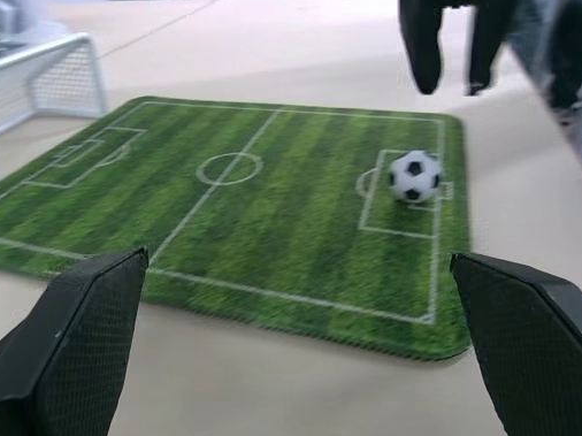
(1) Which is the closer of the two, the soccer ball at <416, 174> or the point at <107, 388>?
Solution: The point at <107, 388>.
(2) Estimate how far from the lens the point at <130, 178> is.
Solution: 0.240 meters.
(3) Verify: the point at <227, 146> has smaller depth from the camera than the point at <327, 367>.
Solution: No.
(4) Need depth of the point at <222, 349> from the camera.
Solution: 0.145 meters.
